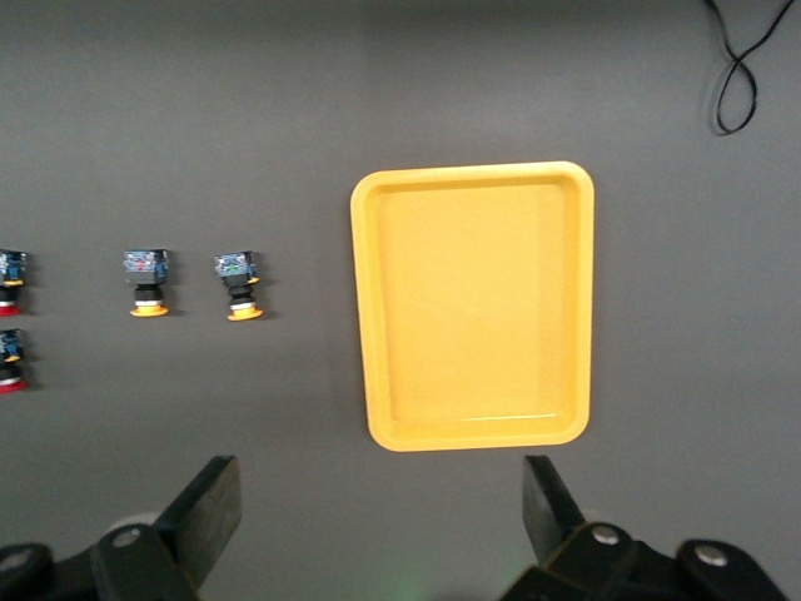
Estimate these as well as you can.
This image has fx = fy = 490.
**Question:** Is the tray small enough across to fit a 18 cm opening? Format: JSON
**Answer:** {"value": false}

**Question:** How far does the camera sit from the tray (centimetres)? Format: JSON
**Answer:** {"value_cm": 58}

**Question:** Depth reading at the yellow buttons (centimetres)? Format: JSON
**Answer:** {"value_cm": 56}

